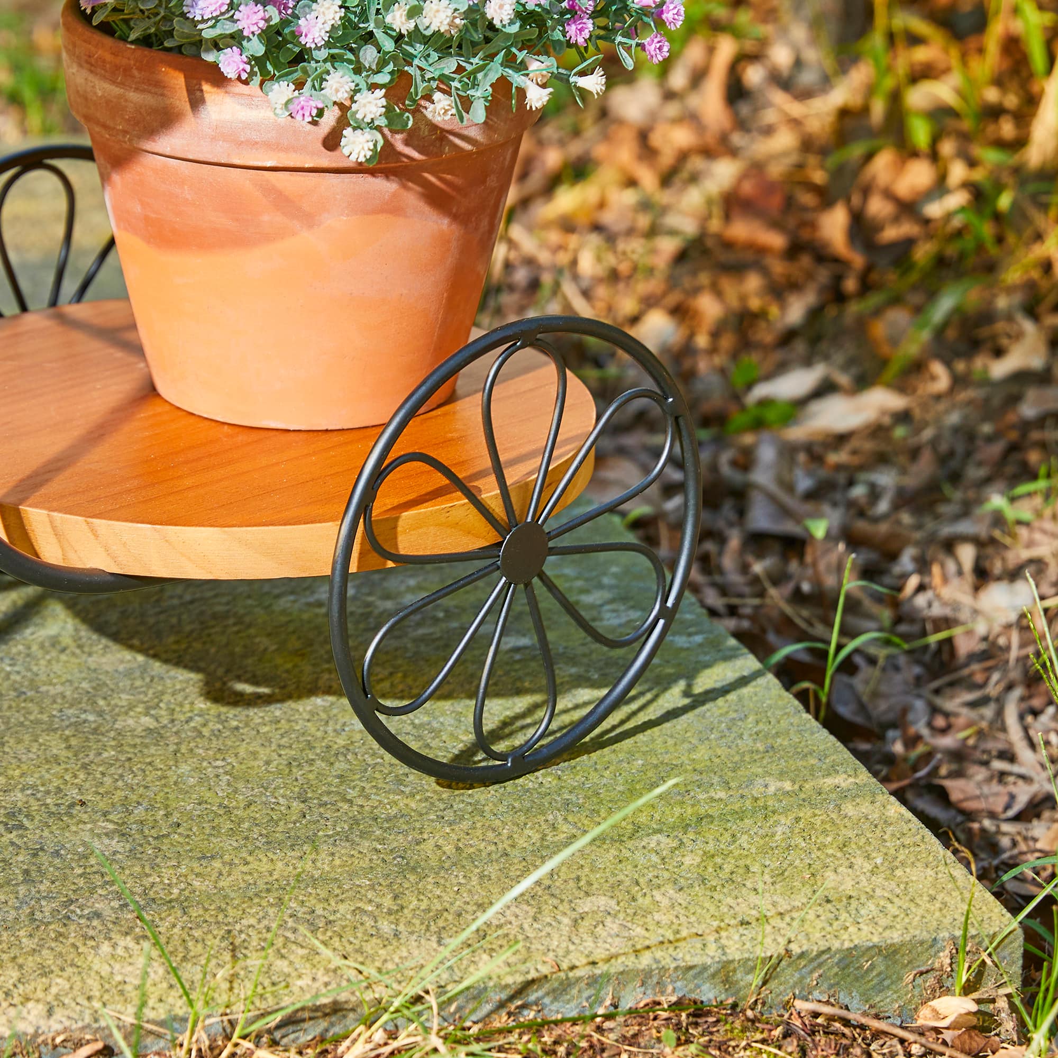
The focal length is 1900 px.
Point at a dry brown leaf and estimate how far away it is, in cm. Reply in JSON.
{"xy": [846, 412], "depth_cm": 89.8}
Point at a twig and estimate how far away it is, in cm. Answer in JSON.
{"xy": [1020, 735], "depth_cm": 68.6}
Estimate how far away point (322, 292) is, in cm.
55.7
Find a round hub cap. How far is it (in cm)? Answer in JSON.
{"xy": [523, 552], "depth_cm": 56.7}
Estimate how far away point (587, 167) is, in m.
1.16
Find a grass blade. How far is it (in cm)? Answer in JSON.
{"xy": [146, 924], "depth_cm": 52.3}
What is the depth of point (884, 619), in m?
0.75
